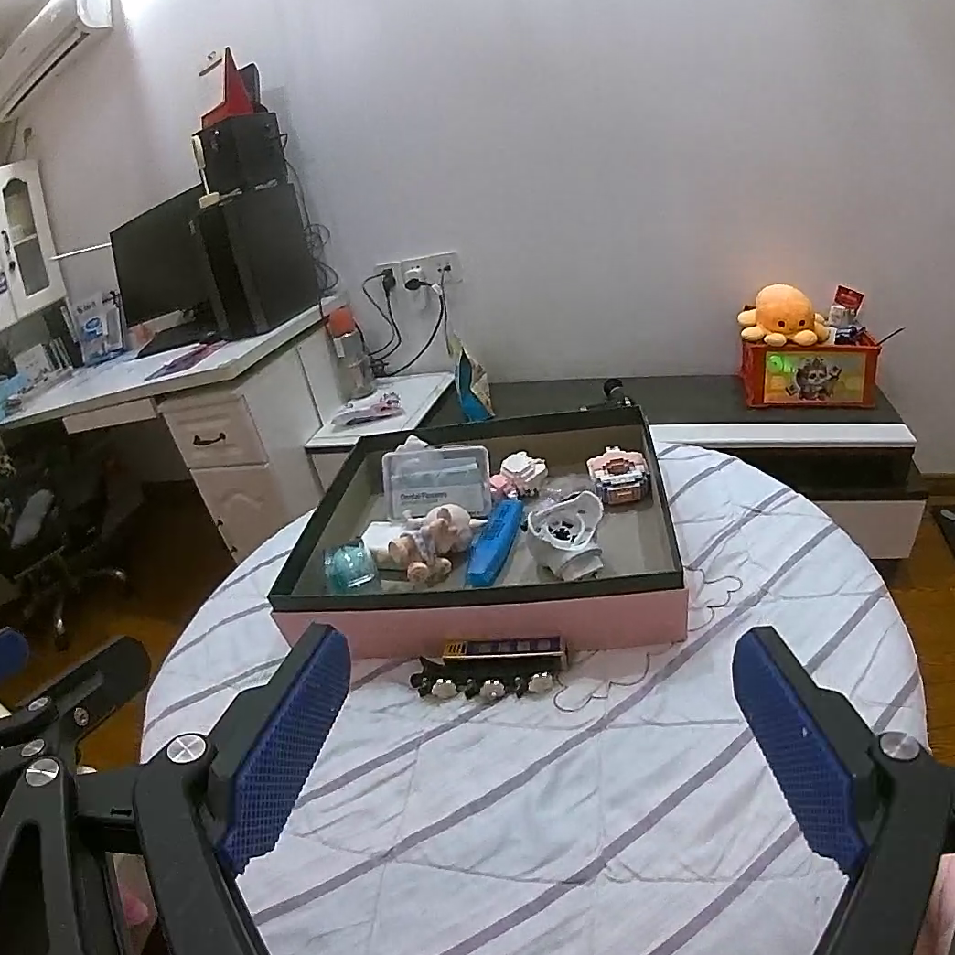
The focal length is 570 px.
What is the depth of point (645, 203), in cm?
124.8
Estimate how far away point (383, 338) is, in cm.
157.2
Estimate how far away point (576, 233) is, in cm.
132.4
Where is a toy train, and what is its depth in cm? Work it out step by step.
Pixel: (490, 669)
Edges: (412, 674), (567, 667)
Span in the image = √((567 − 412)² + (674 − 667)²) = 155 px
Actual span ≈ 10.0 cm
Distance from the camera = focal length × actual span ÷ span in the image = 570 × 10.0 ÷ 155 = 36.8 cm
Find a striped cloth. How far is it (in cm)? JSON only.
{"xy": [531, 872], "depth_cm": 23.2}
